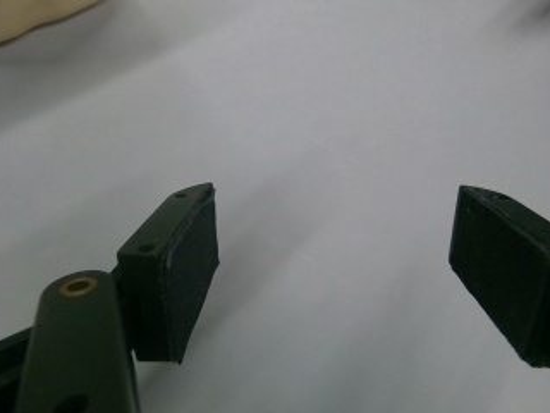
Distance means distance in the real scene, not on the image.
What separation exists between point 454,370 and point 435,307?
2.7cm

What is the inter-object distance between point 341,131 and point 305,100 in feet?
0.077

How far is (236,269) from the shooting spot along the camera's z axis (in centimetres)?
14.2

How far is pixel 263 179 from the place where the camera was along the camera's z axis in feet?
0.524

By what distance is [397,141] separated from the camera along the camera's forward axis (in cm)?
18.9

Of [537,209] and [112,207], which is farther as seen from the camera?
[537,209]

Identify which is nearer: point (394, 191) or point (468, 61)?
point (394, 191)

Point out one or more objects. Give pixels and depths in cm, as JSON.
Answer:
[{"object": "cup", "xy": [2, 18], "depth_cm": 13.4}]

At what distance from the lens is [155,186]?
0.477 feet

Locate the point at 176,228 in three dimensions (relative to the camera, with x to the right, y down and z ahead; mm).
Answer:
(-21, 5, 82)

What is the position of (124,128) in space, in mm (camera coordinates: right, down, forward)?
(-60, -31, 151)

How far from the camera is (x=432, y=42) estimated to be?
228 millimetres

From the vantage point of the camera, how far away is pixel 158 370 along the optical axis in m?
0.123

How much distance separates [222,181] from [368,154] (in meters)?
0.074

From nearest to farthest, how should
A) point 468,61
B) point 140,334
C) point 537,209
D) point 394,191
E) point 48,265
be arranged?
1. point 140,334
2. point 48,265
3. point 394,191
4. point 537,209
5. point 468,61

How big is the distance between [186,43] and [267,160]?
0.224 ft

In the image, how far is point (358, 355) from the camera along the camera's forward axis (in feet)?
0.470

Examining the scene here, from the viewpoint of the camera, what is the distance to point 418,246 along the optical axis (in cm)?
16.9
